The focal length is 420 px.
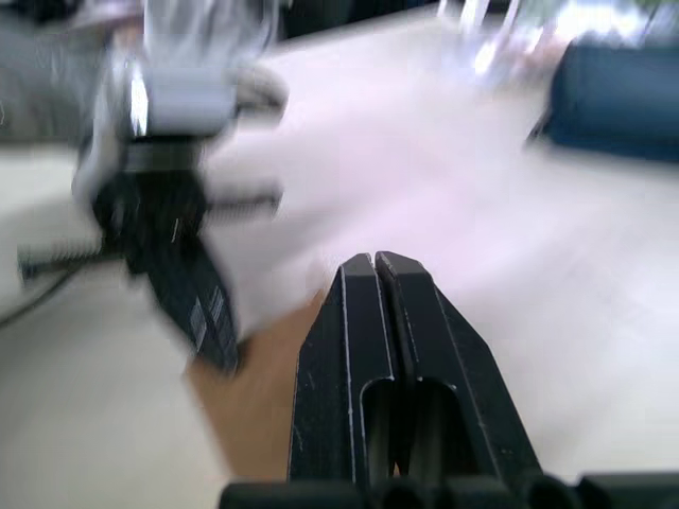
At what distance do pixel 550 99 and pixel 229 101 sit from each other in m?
0.364

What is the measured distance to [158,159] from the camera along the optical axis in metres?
0.181

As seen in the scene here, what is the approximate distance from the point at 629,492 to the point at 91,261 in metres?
0.235

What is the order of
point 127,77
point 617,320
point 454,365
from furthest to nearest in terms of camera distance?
point 617,320
point 127,77
point 454,365

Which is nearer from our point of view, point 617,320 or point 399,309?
point 399,309

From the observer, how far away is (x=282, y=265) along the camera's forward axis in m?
0.268

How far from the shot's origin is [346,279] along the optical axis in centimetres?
7.7

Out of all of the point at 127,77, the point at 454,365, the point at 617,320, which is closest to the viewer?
the point at 454,365

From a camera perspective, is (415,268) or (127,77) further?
(127,77)

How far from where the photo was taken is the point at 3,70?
0.184 m

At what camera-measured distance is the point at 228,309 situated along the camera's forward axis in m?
0.182

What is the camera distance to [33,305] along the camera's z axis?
25.7 centimetres

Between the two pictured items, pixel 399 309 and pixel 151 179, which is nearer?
pixel 399 309

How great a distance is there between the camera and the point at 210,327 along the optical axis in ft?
0.575

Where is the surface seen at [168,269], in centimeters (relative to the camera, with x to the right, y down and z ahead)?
(-7.6, 0.8, 18.2)

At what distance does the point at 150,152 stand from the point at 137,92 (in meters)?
0.030

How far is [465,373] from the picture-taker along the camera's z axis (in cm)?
6.2

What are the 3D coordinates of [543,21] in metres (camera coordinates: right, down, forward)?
(0.209, -0.237, 0.423)

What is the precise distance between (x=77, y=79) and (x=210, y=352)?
0.473ft

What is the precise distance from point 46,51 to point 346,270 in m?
0.202

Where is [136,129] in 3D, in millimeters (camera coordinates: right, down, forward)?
(-81, -48, 163)

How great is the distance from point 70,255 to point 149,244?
0.216ft

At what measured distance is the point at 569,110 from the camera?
1.157 feet
